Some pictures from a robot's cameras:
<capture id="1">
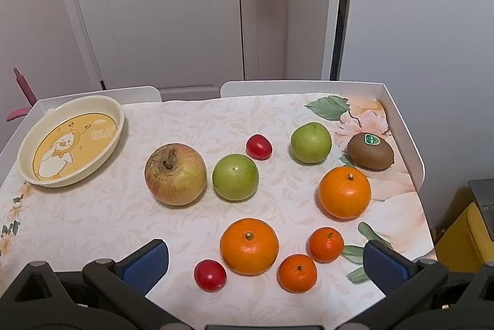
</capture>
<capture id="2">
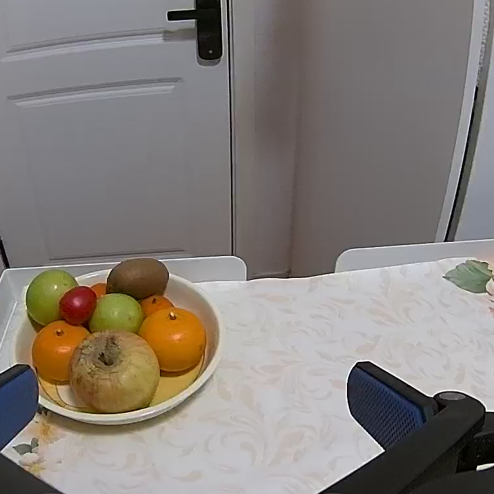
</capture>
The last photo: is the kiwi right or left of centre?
Left.

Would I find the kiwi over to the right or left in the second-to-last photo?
Right.

